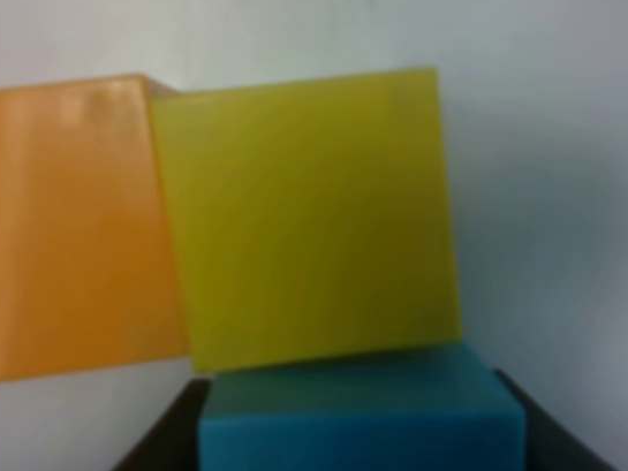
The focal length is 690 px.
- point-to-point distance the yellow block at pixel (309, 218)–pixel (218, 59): 5.0cm
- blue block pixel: (361, 446)
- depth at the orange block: 9.8cm
